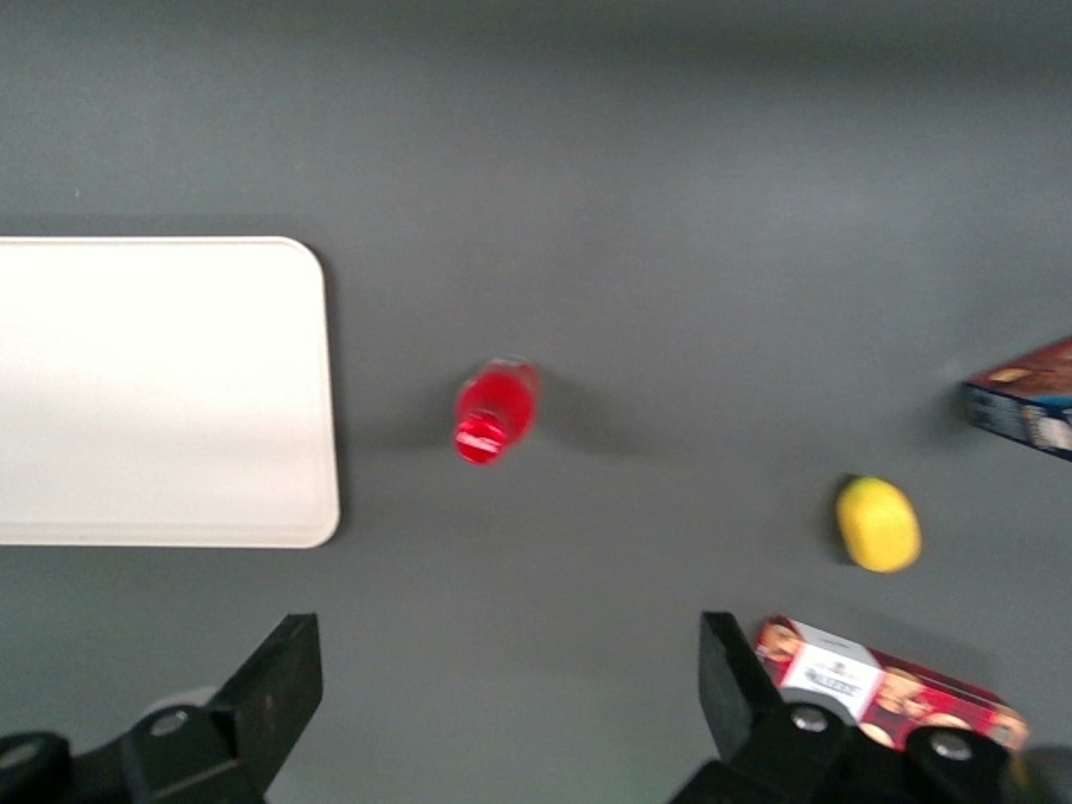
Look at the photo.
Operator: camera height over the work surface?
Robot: It's 53.8 cm up.
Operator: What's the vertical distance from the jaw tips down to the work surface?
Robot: The drop is 39.6 cm.
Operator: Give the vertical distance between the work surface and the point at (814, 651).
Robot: Its height is 4.3 cm.
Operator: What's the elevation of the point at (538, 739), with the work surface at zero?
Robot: It's 0.0 cm up.
